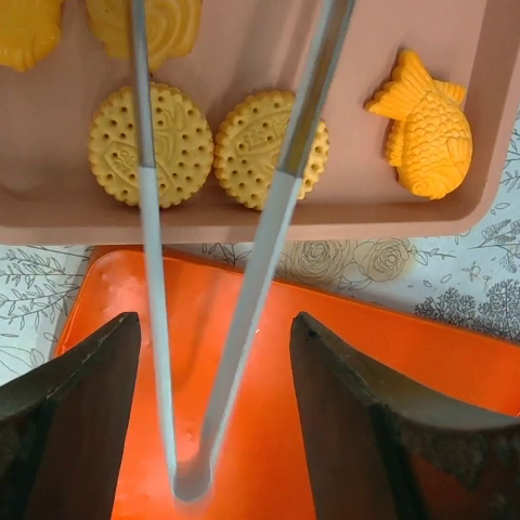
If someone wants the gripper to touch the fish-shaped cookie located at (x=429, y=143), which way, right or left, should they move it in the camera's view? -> right
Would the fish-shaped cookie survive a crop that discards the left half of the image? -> yes
